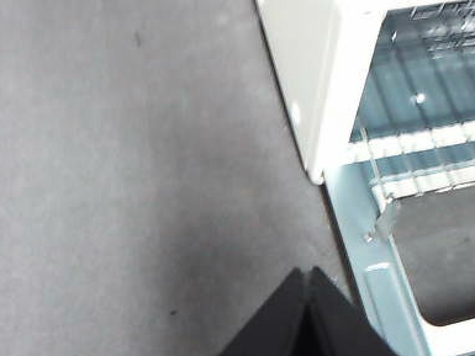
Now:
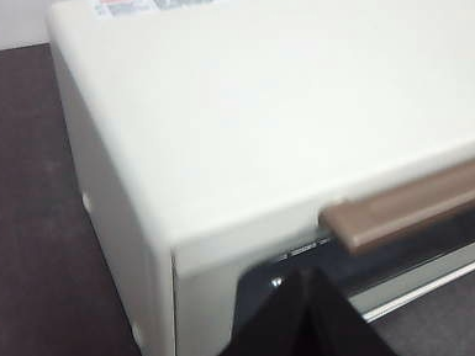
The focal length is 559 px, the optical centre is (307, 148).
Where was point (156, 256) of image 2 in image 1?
[341, 18]
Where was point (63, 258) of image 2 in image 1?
[233, 47]
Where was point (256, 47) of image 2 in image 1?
out of view
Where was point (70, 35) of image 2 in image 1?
out of view
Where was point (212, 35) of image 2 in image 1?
out of view
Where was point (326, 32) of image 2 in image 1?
out of view
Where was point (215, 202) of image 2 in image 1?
out of view
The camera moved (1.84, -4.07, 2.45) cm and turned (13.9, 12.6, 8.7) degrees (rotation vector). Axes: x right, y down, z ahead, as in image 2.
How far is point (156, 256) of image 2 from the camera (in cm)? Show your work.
In image 1: (341, 18)
Lens distortion: small
With the camera's turn undone = (341, 18) rotated by (-13.9, -12.6, -8.7) degrees = (208, 161)
Disparity in y = 161 - 256 = -95 px
Pixels from centre = 161 - 148 = 13 px
Depth = (focal length * move down - pixels from centre * move ahead) / disparity = (559 * (-4.07) - 13 * 2.45) / (-95) = (-2275.13 - 31.85) / (-95) = -2306.98 / (-95) = 24.3 cm
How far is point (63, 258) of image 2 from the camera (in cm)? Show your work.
In image 1: (233, 47)
Lens distortion: small
With the camera's turn undone = (233, 47) rotated by (-13.9, -12.6, -8.7) degrees = (99, 205)
Disparity in y = 205 - 258 = -53 px
Pixels from centre = 205 - 148 = 57 px
Depth = (focal length * move down - pixels from centre * move ahead) / disparity = (559 * (-4.07) - 57 * 2.45) / (-53) = (-2275.13 - 139.65) / (-53) = -2414.78 / (-53) = 45.6 cm
